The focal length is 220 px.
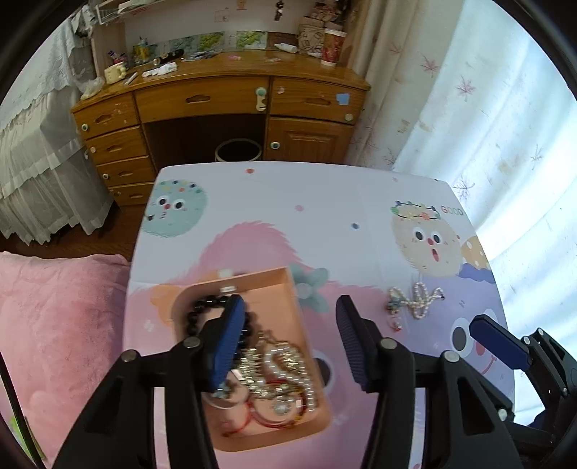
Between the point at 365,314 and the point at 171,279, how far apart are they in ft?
0.841

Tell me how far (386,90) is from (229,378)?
2.686 feet

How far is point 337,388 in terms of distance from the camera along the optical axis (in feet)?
0.704

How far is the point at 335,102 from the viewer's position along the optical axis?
659mm

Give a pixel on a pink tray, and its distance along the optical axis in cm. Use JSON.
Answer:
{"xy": [288, 281], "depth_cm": 22.9}

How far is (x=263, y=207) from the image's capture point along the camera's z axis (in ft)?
1.093

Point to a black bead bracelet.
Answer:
[197, 310]

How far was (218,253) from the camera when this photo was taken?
0.938ft

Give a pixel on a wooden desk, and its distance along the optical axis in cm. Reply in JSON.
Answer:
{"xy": [217, 97], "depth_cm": 60.7}

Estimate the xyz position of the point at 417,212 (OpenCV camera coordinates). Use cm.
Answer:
(25.2, -6.3, 37.7)

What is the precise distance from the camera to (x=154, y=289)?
248 mm

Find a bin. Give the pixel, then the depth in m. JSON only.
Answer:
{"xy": [238, 150], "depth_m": 1.088}

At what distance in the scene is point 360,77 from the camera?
2.127ft

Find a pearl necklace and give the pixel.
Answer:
(418,299)

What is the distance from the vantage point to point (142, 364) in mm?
64

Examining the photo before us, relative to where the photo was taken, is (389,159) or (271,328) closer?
(271,328)

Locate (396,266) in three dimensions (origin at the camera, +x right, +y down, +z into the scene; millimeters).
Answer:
(165, 33, 309)

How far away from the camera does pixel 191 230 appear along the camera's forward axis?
299 mm

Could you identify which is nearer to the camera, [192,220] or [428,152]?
[192,220]

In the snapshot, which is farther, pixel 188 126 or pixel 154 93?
pixel 188 126

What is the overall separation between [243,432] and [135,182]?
43.10 inches

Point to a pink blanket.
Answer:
[57,324]

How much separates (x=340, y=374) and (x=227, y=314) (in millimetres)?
194
